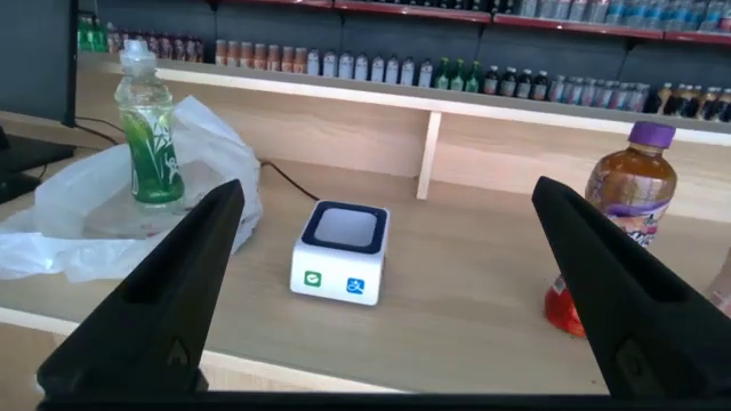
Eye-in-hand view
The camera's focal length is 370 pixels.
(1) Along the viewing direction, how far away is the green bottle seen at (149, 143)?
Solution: Roughly 45.8cm
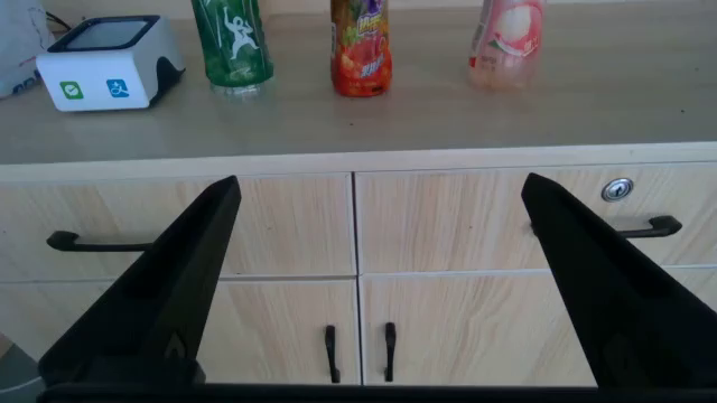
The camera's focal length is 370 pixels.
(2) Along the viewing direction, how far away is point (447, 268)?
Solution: Roughly 31.6cm
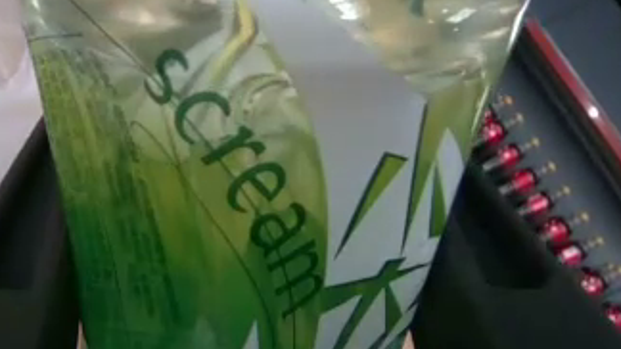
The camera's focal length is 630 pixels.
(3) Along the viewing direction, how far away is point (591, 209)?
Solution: Roughly 195.1cm
